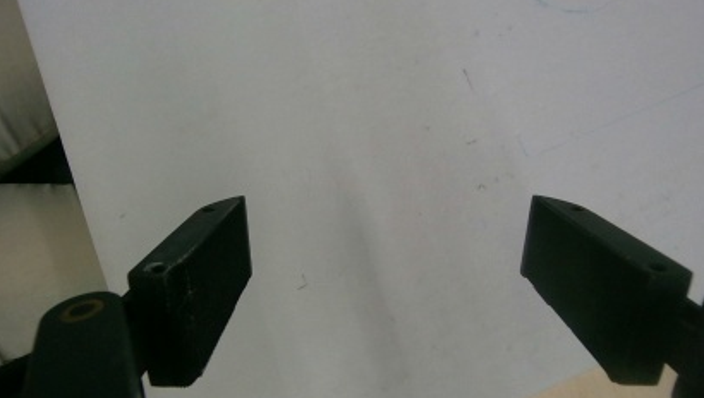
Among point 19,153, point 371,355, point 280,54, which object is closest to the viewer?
point 371,355

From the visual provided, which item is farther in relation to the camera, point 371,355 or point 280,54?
point 280,54

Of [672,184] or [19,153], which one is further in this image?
[19,153]

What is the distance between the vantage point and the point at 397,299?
0.207 metres

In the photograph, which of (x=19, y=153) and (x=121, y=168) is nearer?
(x=121, y=168)

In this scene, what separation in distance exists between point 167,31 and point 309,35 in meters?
0.086

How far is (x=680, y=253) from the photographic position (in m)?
0.215

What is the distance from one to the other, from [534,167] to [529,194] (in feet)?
0.056

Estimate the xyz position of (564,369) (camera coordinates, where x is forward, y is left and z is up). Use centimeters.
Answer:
(20.5, -11.7, -9.4)

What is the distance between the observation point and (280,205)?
21.2 cm

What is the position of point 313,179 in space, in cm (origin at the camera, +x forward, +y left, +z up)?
(21.5, 2.2, 1.1)

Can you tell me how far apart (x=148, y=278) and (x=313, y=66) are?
0.606 ft

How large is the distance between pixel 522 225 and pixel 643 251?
150 millimetres

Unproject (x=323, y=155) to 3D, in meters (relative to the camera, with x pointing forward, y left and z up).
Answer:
(0.217, 0.016, 0.025)

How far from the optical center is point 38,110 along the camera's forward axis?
1.281ft

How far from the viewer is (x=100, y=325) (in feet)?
0.198

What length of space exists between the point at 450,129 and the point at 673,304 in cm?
16.7

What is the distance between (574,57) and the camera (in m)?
0.230

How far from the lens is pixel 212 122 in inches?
8.56

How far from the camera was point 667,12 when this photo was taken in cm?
23.5

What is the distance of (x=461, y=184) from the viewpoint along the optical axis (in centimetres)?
21.7

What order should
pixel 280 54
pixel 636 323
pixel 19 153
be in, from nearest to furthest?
1. pixel 636 323
2. pixel 280 54
3. pixel 19 153

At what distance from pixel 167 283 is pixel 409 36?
0.689ft
